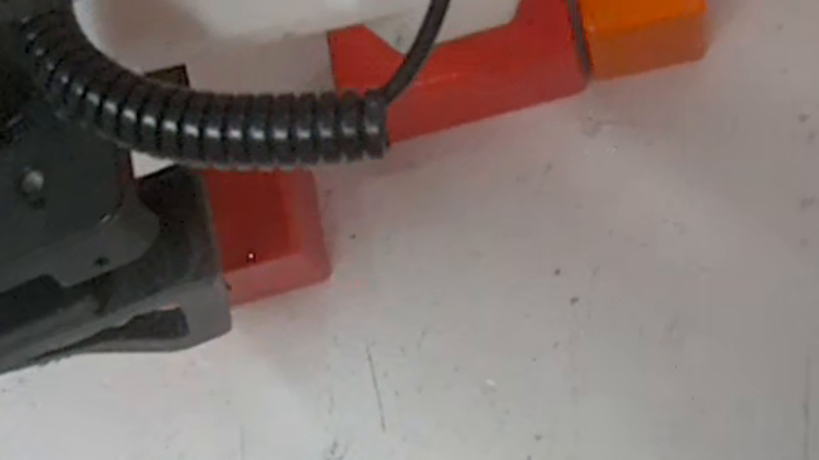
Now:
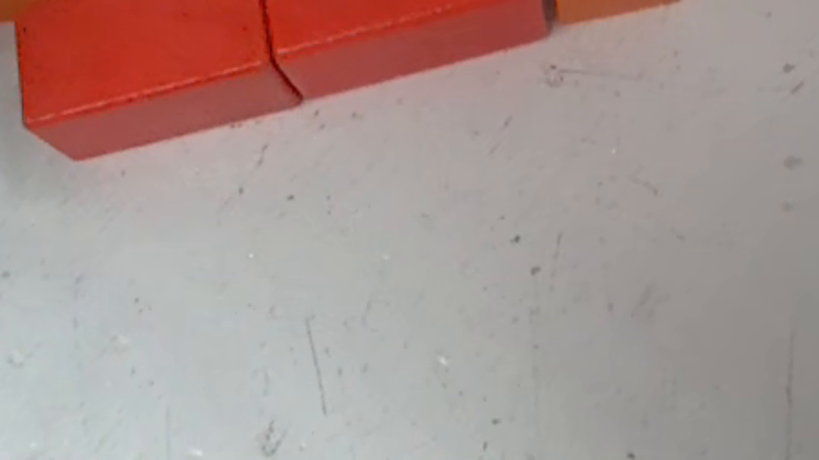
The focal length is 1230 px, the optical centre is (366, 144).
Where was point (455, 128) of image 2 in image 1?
[500, 174]
